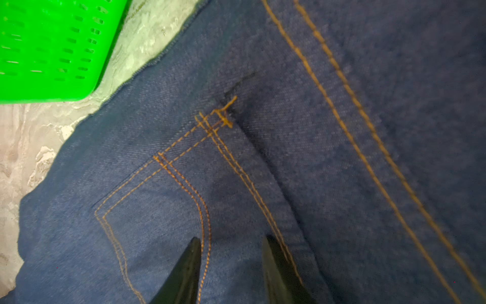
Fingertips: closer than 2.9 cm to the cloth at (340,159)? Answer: no
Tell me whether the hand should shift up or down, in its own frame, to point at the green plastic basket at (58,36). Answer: up
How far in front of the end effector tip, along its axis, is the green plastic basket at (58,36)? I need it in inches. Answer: around 2.5 in
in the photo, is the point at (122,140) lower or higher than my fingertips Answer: higher
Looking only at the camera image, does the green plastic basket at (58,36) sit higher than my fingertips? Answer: yes
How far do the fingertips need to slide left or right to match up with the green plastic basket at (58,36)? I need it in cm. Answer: 10.5 cm to the left
